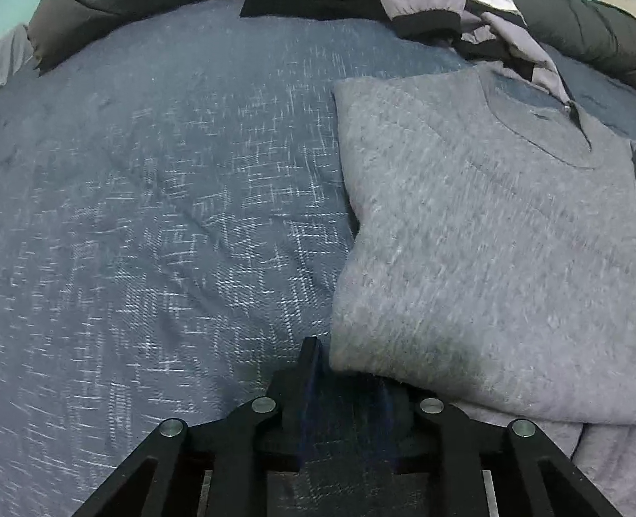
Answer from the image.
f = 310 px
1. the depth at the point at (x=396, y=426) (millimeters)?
70
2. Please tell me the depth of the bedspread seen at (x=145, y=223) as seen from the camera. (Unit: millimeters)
147
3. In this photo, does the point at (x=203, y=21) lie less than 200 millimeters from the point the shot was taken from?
no
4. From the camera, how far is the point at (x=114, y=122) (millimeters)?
206
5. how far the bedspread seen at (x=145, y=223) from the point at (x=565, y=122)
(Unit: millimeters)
417
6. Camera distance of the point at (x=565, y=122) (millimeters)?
247
